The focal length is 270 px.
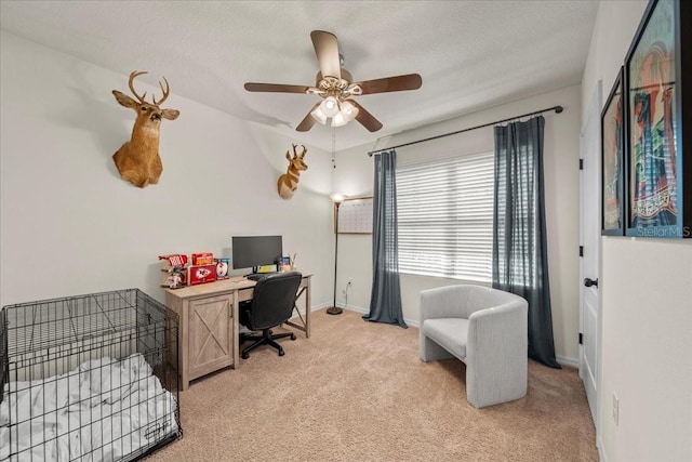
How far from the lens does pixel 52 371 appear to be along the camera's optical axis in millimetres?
1995

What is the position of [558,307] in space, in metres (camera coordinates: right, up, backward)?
(2.02, -0.73, -2.54)

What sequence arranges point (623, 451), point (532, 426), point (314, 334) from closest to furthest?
point (623, 451) → point (532, 426) → point (314, 334)

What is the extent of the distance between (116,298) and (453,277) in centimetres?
341

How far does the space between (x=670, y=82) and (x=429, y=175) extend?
9.05ft

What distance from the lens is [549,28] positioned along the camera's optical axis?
1.79m

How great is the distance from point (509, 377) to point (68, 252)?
3.49 m

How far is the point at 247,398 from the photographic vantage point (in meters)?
2.03

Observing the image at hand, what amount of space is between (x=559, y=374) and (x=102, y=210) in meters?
4.15

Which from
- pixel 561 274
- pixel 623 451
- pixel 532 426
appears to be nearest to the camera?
pixel 623 451

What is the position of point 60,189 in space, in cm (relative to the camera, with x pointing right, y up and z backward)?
(-220, 32, -205)

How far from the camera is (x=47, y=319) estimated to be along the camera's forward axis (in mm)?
1983

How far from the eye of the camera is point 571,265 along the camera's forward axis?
8.14 ft

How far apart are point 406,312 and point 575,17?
318 centimetres

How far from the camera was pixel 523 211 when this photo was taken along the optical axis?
2.63 metres

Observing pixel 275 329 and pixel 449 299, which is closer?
pixel 449 299

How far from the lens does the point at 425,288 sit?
345 centimetres

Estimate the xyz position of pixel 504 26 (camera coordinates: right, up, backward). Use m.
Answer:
(1.05, 1.36, -1.77)

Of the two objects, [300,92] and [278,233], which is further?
[278,233]

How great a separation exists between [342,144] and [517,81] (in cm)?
233

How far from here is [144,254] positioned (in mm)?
2457

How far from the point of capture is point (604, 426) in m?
1.42
